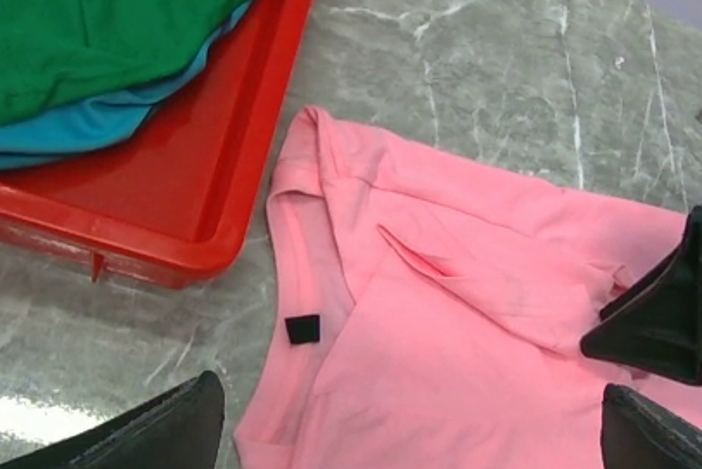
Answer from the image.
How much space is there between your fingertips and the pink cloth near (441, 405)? 25.2 centimetres.
